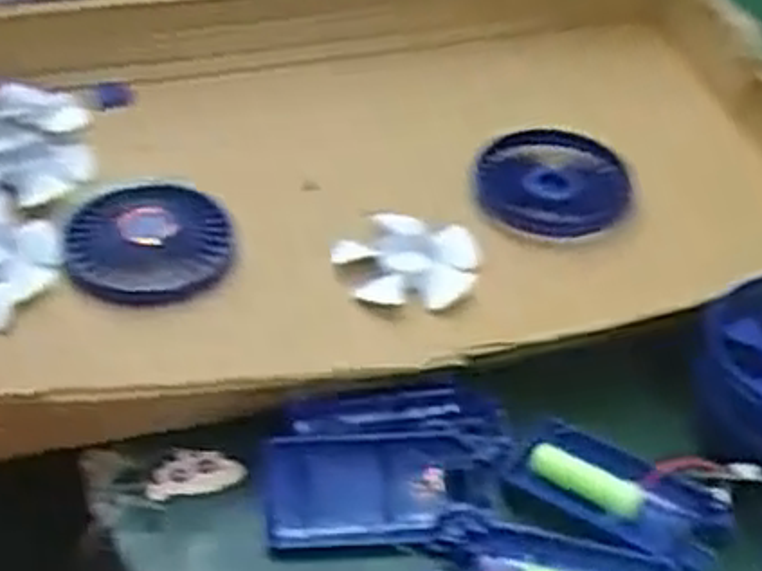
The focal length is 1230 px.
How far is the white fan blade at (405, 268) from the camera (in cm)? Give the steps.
Edge pixels: (330, 252), (478, 274)
Actual size ≈ 7.7 cm
Apparent size = √((478 - 330)² + (274 - 252)²) = 150 px
Depth = focal length · actual size / apparent size = 1230 · 7.7 / 150 = 63.1 cm
